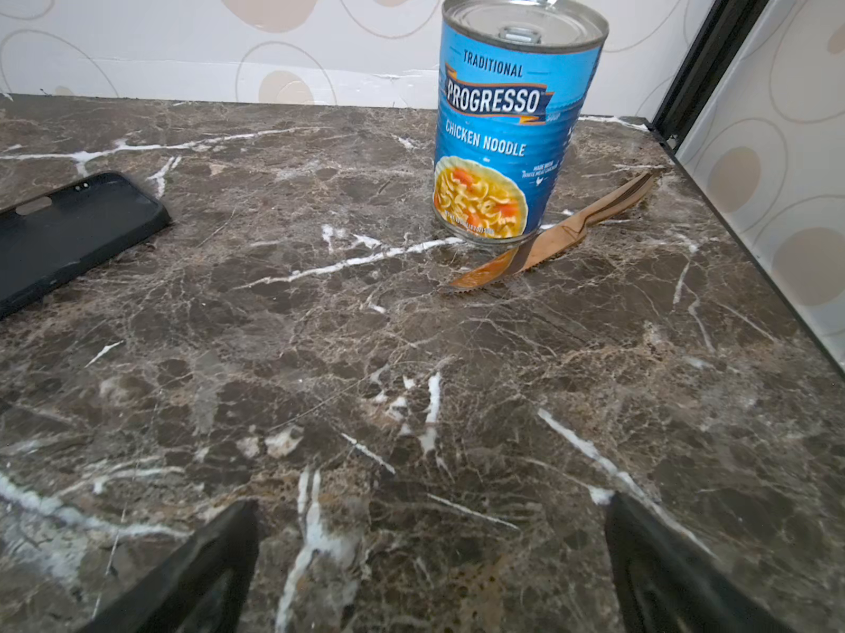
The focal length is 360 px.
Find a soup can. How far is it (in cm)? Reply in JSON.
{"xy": [518, 49], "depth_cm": 15.6}
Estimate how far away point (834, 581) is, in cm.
14.2
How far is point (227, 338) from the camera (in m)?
0.190
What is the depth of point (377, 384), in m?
0.180
